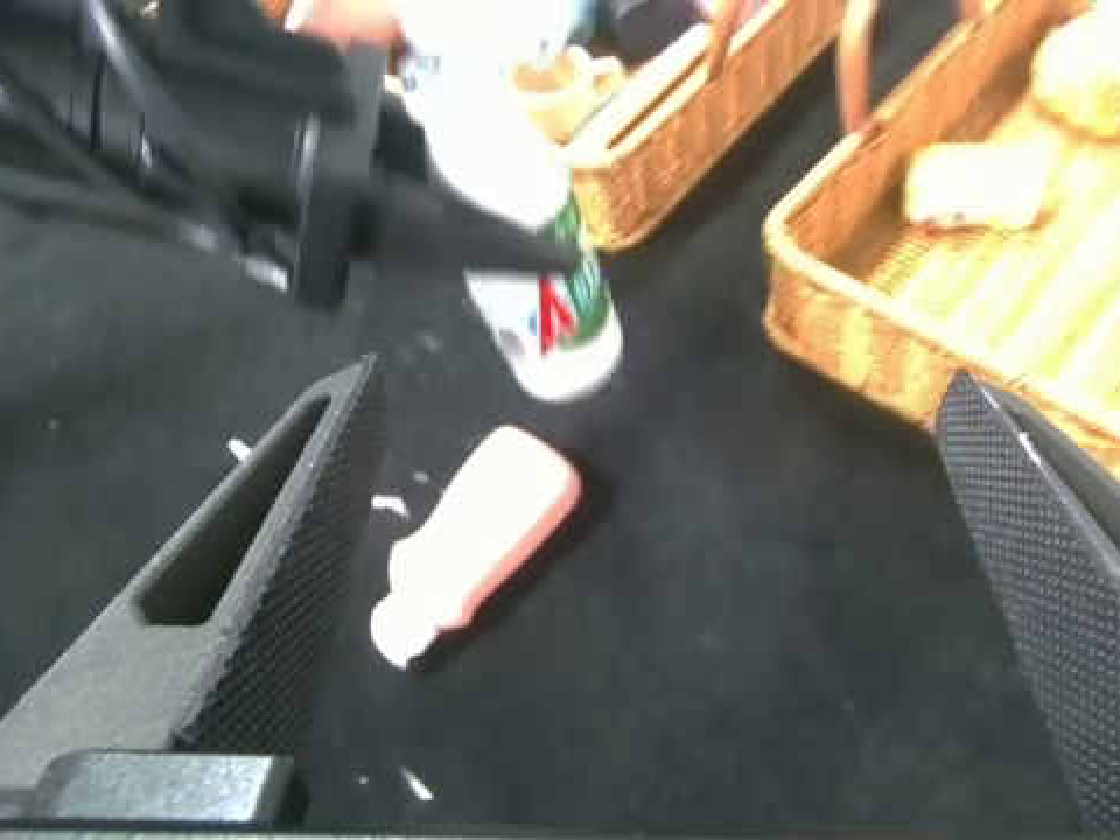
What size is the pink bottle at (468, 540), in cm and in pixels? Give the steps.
Physical span ≈ 11.7 cm
Edge pixels: (376, 643), (551, 448)
Span in the image = √((551 - 376)² + (643 - 448)²) = 262 px
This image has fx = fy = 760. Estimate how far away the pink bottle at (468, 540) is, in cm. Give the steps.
Depth = focal length · physical span / span in the image = 760 · 11.7 / 262 = 33.9 cm
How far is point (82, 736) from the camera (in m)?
0.068
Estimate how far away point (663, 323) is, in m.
0.420
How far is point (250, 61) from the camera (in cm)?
23.5
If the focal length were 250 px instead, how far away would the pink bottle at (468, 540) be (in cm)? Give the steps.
Depth = focal length · physical span / span in the image = 250 · 11.7 / 262 = 11.2 cm
